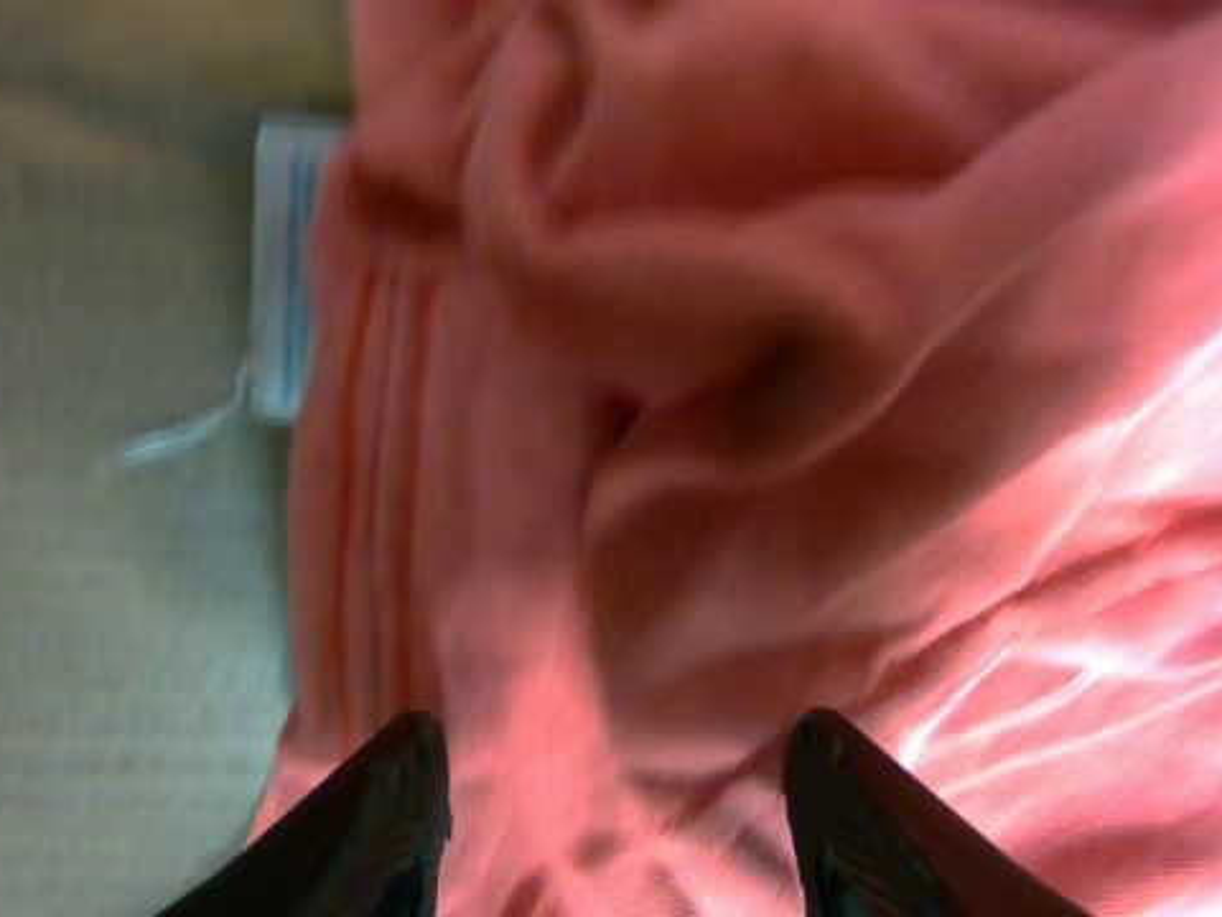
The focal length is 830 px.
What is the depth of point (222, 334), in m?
0.094
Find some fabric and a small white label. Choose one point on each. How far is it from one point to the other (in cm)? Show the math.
Fabric: pixel (871, 393), depth ~ 9.9 cm
Small white label: pixel (299, 138), depth ~ 8.9 cm
Offset in the image plane ~ 7.0 cm
Depth offset = 9.9 - 8.9 = 1.0 cm
Total distance = sqrt(offset in the image plane**2 + depth offset**2) = sqrt(7.0**2 + 1.0**2) = 7.1 cm
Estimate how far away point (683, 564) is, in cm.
10.4
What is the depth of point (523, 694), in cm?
10.6
